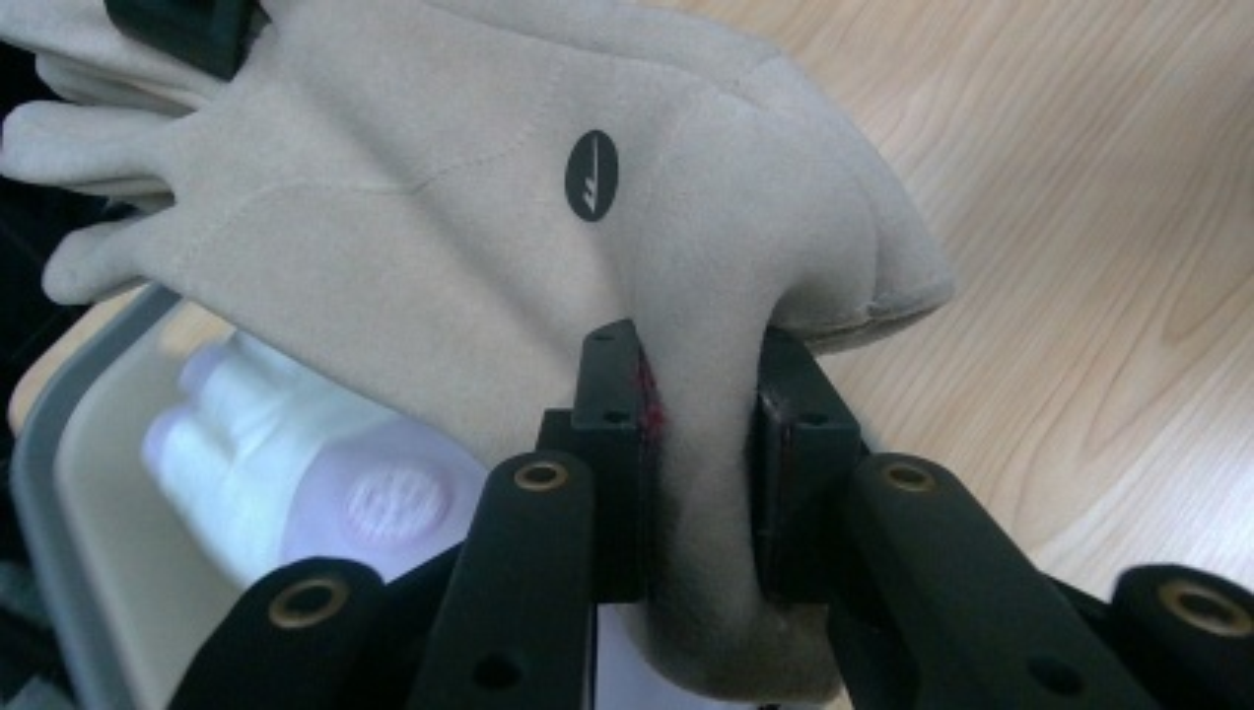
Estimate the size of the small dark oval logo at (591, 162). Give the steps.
Real span: about 1.6 cm
Opposite edges: (591, 131), (591, 220)
Span in the image = 220 - 131 = 89 px
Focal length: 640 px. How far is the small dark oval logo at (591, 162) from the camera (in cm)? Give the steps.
Distance = focal length * real span / span in the image = 640 * 1.6 / 89 = 11.5 cm
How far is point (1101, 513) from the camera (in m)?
0.198
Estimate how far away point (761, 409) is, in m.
0.084
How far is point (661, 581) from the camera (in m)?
0.088
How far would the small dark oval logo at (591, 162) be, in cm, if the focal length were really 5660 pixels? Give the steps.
Distance = focal length * real span / span in the image = 5660 * 1.6 / 89 = 101.8 cm
